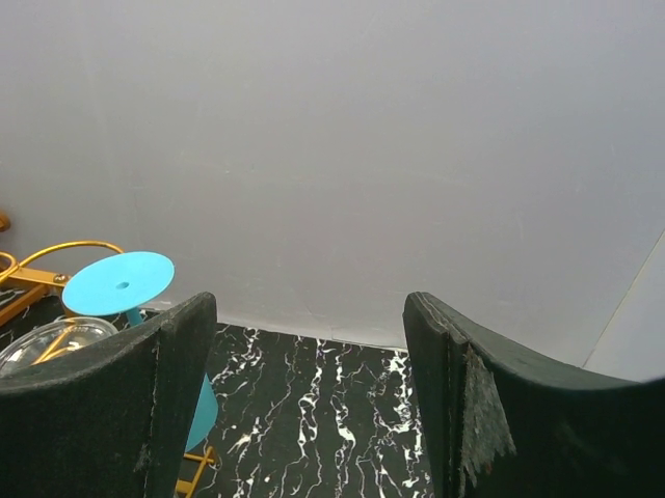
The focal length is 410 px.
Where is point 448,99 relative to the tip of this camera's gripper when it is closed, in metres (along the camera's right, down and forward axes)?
(0.154, -0.212, 0.366)

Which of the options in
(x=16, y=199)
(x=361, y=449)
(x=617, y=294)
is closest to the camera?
(x=361, y=449)

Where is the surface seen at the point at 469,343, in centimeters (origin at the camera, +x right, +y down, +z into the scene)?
(3.1, 2.1, 9.3)

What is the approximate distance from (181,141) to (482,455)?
0.62m

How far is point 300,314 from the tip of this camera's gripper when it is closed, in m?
0.60

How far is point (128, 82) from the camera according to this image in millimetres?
570

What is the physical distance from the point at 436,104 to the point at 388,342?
403 mm

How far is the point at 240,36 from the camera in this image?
516 millimetres

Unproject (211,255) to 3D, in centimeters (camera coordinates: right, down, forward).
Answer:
(-21.0, 0.5, 70.3)

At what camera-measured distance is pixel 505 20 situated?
460 mm

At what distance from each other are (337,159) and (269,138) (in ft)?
0.33

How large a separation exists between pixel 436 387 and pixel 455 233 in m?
0.53

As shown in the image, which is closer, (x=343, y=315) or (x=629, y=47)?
(x=629, y=47)

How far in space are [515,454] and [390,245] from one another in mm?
574

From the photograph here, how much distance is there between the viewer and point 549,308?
653 millimetres

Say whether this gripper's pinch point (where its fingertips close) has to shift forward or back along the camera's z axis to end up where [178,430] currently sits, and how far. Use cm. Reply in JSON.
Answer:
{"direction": "back", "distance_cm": 3.8}

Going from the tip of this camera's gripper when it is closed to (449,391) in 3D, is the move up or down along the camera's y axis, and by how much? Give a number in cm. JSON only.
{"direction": "down", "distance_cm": 1.8}

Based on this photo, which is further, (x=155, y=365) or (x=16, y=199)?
(x=16, y=199)

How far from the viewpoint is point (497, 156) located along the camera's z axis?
542 mm

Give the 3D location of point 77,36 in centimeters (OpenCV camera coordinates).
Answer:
(-34.7, -29.3, 54.8)

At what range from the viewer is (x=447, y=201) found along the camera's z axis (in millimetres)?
587

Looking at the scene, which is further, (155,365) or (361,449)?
(361,449)

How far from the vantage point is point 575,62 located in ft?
1.54

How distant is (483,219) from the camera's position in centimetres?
59.2

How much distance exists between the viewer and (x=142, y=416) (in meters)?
0.09

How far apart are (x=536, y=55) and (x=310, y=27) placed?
0.889 ft

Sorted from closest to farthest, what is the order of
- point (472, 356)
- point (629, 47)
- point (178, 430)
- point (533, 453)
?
point (533, 453) → point (472, 356) → point (178, 430) → point (629, 47)
